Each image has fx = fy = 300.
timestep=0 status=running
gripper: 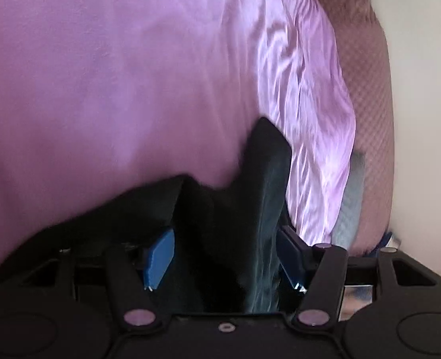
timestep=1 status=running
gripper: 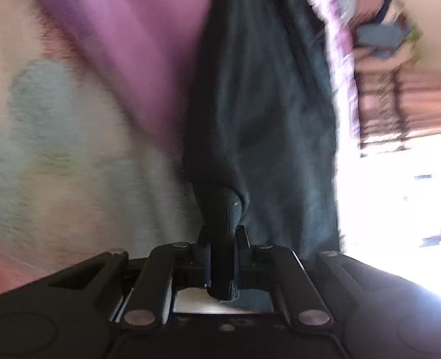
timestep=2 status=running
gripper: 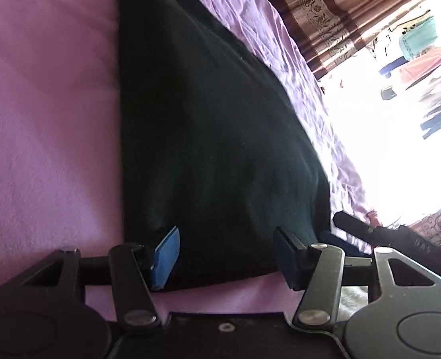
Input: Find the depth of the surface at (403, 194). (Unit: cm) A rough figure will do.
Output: 244 cm
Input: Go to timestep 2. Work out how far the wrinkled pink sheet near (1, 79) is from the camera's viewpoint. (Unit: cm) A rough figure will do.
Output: 13 cm
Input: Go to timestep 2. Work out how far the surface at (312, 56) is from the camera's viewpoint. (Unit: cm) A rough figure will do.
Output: 172 cm
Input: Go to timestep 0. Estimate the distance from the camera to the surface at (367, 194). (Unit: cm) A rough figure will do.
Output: 188 cm
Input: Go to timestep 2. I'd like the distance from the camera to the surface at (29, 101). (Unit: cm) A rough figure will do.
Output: 14 cm
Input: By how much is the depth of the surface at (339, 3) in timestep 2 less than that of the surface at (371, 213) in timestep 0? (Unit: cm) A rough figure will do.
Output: 31 cm
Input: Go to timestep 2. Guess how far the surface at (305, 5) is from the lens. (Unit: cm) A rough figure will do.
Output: 173 cm
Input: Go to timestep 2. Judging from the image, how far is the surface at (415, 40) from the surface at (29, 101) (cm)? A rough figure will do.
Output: 284 cm
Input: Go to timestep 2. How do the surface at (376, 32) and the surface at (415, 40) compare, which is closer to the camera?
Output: the surface at (376, 32)
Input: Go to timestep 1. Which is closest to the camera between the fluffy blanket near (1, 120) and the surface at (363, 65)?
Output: the fluffy blanket near (1, 120)
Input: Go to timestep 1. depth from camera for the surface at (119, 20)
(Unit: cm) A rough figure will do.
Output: 12 cm
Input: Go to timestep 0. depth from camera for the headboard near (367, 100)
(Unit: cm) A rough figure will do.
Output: 168 cm
